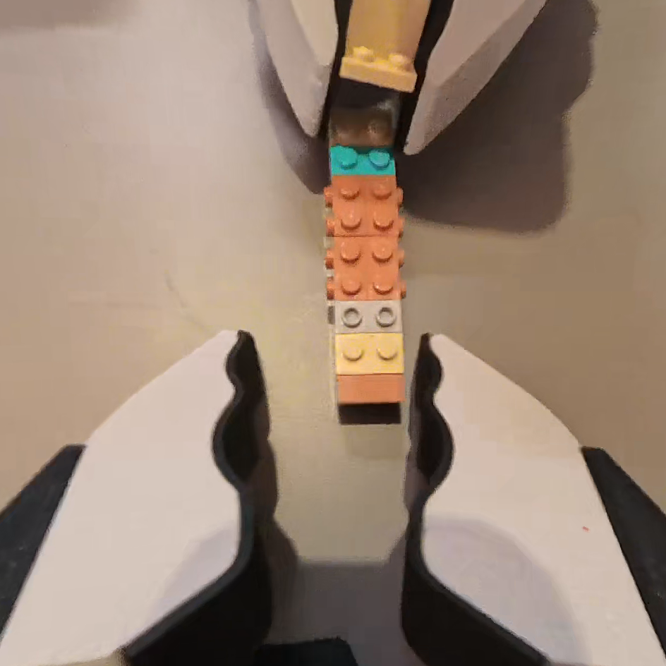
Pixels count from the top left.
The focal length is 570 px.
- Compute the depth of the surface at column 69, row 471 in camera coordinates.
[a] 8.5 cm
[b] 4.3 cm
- a
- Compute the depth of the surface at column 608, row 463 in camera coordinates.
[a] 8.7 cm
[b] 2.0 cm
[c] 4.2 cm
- a
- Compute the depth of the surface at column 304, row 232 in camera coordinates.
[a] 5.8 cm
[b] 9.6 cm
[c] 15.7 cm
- c
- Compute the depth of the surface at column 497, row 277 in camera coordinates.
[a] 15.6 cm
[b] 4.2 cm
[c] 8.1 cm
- a
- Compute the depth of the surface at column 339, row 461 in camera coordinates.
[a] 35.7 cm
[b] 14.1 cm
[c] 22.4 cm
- b
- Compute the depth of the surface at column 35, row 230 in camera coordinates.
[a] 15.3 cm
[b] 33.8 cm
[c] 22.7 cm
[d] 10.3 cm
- a
